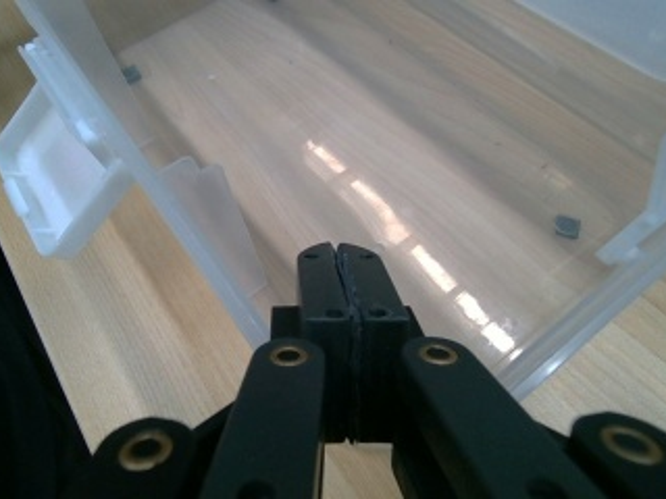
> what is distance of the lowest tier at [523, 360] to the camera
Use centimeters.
19.8 centimeters
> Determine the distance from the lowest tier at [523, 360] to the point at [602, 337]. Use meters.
0.036 meters
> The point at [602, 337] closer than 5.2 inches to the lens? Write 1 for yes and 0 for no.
0
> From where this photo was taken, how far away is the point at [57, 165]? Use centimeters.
17.0 centimeters
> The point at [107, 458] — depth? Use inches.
2.0 inches
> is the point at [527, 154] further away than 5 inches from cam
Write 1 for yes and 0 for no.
1
